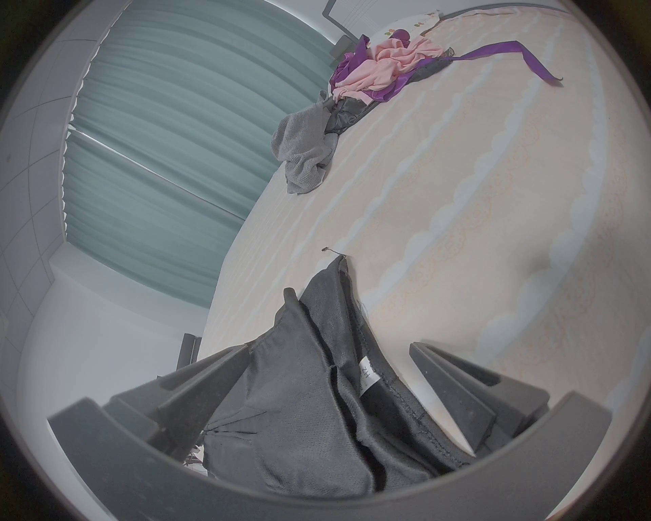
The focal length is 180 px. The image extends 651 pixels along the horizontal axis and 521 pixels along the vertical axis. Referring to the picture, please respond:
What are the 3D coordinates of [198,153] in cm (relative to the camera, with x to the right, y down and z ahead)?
(-110.6, -92.2, 116.7)

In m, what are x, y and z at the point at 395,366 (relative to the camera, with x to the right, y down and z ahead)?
(0.045, 0.068, 0.098)

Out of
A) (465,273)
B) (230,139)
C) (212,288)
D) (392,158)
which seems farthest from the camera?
(212,288)

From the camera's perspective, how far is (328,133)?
14.68 inches

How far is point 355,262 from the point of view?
16.6cm

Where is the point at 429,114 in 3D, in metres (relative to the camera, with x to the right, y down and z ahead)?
(0.129, -0.181, 0.158)

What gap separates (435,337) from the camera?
8.8 cm

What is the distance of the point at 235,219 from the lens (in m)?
1.644

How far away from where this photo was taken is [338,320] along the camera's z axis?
0.136 metres

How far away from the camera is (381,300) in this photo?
0.128 m

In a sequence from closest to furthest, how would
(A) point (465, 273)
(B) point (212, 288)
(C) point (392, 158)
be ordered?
(A) point (465, 273)
(C) point (392, 158)
(B) point (212, 288)

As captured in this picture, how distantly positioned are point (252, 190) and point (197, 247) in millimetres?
969

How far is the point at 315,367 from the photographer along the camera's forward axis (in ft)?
0.422

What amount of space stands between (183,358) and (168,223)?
1555 millimetres

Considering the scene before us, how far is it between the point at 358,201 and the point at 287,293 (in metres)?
0.137

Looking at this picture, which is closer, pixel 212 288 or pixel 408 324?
pixel 408 324

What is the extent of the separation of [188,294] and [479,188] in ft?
9.899

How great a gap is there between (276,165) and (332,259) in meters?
1.522

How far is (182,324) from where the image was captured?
1.866m

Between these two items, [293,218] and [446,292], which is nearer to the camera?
[446,292]

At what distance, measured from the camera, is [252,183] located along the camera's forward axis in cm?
145.2

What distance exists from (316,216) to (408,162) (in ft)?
0.505

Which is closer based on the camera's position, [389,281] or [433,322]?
[433,322]
